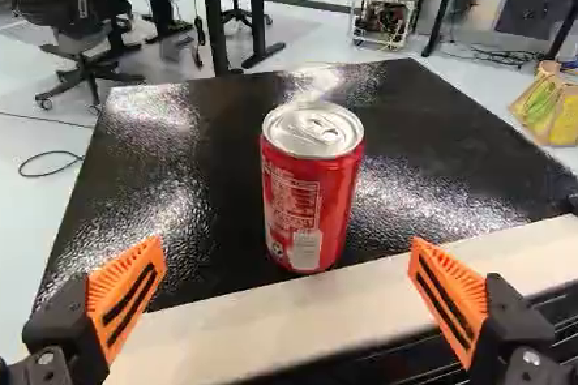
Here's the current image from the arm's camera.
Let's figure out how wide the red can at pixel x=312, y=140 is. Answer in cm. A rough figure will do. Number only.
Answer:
5
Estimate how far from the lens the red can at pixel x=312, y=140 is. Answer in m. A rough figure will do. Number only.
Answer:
0.16
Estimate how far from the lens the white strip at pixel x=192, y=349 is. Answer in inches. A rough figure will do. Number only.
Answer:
7
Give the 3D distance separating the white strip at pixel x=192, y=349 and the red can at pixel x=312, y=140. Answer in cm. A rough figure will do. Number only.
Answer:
14
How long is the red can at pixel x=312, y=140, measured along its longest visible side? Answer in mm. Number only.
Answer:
113
